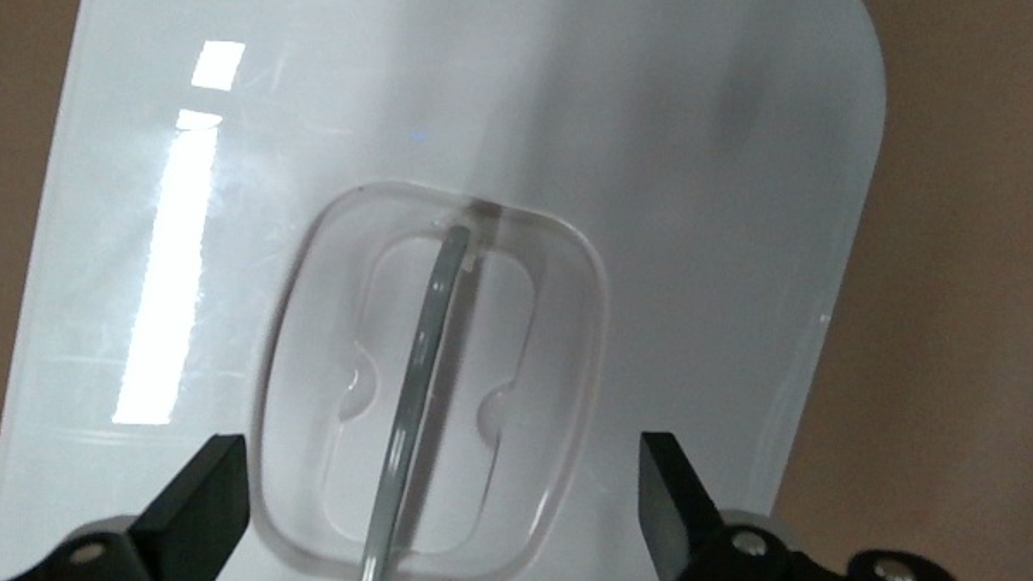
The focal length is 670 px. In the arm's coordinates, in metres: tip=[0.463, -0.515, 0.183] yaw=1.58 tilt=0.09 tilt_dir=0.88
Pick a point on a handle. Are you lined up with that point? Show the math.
Handle: pixel (419, 366)
Spot straight below the gripper: (443, 351)
Gap right in the picture ≈ -0.009 m
Gap up in the picture ≈ -0.004 m
Picture right, in the arm's axes = (cos(yaw), sin(yaw)) = (cos(1.58), sin(1.58)) = (-0.009, 1.000)
Picture up, in the arm's axes = (-sin(yaw), cos(yaw)) = (-1.000, -0.009)
Move = gap right · picture right + gap up · picture up = -0.009 · (-0.009, 1.000) + (-0.004) · (-1.000, -0.009) = (0.004, -0.009) m
Target = tip + move = (0.463, -0.515) + (0.004, -0.009) = (0.467, -0.524) m
Length of the move = √(0.004² + (-0.009)²) = 0.010 m
Lined up (within 0.02 m)? 0.010 < 0.02, so yes
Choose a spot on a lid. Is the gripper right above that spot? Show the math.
Lid: pixel (275, 33)
Spot straight below the gripper: (443, 351)
Gap right in the picture ≈ -0.052 m
Gap up in the picture ≈ 0.107 m
Picture right, in the arm's axes = (cos(yaw), sin(yaw)) = (cos(1.58), sin(1.58)) = (-0.009, 1.000)
Picture up, in the arm's axes = (-sin(yaw), cos(yaw)) = (-1.000, -0.009)
Move = gap right · picture right + gap up · picture up = -0.052 · (-0.009, 1.000) + 0.107 · (-1.000, -0.009) = (-0.107, -0.053) m
Target = tip + move = (0.463, -0.515) + (-0.107, -0.053) = (0.356, -0.568) m
Length of the move = √((-0.107)² + (-0.053)²) = 0.119 m
Lined up (within 0.02 m)? 0.119 ≥ 0.02, so no
